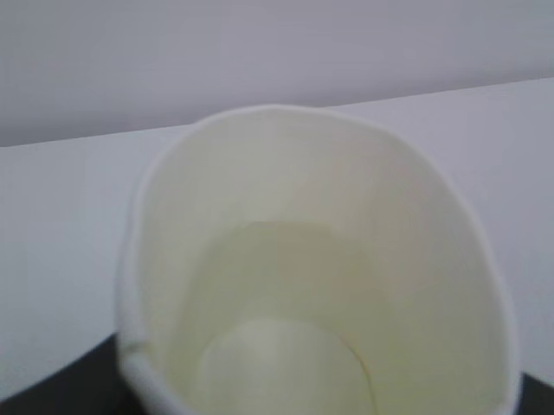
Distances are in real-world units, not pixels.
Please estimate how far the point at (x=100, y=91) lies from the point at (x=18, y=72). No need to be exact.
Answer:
It's about 6 centimeters.
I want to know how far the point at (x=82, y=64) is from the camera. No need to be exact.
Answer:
Approximately 33 centimeters.
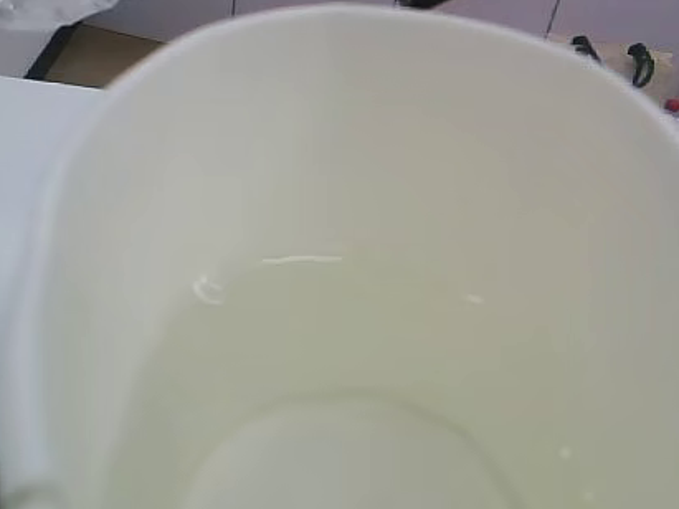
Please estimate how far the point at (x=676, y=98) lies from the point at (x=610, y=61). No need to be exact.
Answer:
It's about 24 centimeters.
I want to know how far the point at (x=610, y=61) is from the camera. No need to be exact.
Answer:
Approximately 209 centimeters.
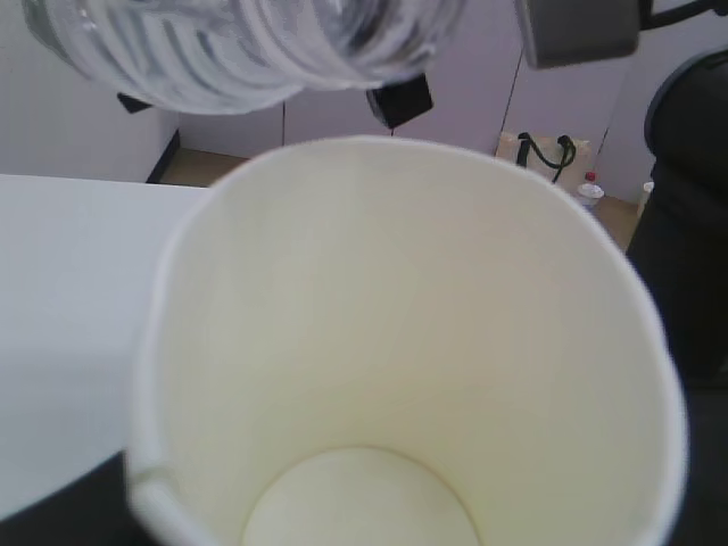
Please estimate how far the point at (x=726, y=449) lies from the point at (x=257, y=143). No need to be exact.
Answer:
It's about 200 centimeters.
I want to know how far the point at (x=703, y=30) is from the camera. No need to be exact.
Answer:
Approximately 191 centimeters.
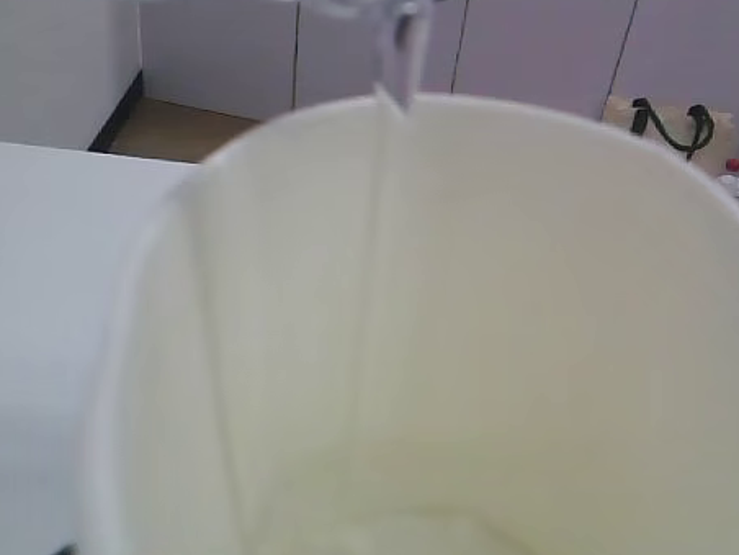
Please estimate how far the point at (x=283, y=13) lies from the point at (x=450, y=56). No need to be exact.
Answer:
It's about 43 centimeters.
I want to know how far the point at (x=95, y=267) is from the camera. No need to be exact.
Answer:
Approximately 40 centimeters.
